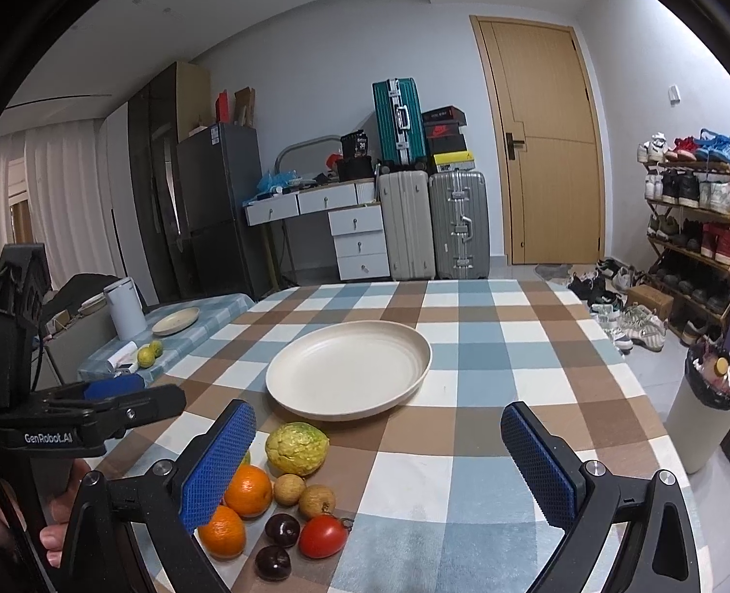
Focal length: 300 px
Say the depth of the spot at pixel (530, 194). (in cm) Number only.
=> 215.1
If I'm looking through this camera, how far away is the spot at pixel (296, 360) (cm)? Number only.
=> 40.0
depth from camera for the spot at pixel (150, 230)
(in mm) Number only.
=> 2173
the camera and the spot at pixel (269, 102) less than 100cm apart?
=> no
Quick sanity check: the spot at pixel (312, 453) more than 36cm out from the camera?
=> no
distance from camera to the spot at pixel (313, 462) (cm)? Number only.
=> 21.0
